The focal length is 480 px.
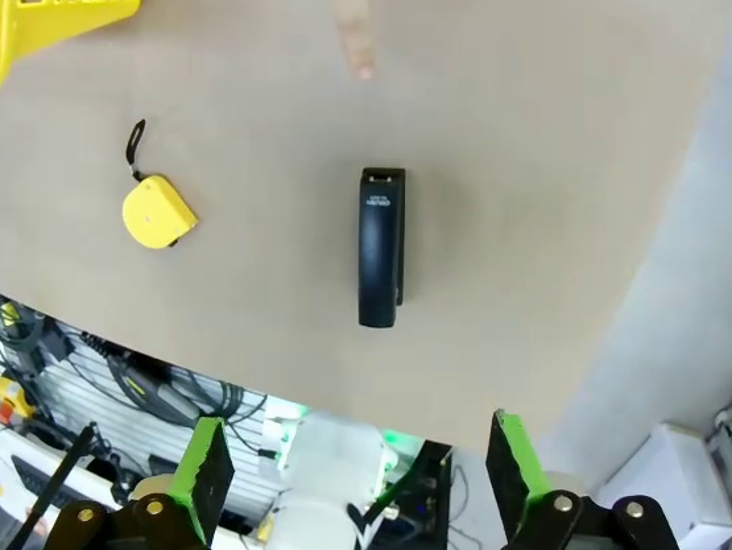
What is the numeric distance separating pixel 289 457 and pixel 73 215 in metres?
0.422

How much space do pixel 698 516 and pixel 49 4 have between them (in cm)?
186.4

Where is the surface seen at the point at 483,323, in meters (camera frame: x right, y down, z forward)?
(0.104, 0.043, 0.413)

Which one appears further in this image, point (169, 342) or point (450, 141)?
point (169, 342)

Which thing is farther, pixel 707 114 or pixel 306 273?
pixel 707 114

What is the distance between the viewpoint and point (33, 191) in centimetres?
42.0

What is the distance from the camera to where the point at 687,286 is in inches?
49.90

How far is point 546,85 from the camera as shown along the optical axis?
1.020 feet

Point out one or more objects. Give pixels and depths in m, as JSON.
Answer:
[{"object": "stapler", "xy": [380, 247], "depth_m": 0.342}]

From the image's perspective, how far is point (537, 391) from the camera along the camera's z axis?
43.7 cm

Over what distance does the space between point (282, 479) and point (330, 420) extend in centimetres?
10.8

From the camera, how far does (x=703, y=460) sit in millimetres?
1410

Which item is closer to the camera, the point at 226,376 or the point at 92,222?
the point at 92,222

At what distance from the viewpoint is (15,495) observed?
3.339 feet

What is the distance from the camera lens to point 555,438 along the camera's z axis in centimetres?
162.6

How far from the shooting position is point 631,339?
1.385 metres

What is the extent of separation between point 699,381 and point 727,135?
35.13 inches

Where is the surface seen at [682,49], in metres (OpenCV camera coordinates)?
(0.239, -0.169, 0.276)
